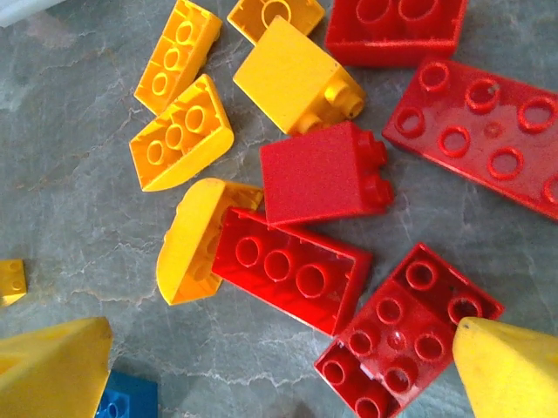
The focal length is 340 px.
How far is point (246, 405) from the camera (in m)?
0.17
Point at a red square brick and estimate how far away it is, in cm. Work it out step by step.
Location: (405, 335)
Edge pixels: (341, 397), (462, 276)
Size in pixels = √((462 − 341)² + (397 − 276)²) = 171 px
Real size ≈ 6.1 cm
Distance = focal length × real size ÷ size in pixels = 340 × 6.1 ÷ 171 = 12.1 cm
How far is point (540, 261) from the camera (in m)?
0.11
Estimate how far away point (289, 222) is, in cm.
13.0
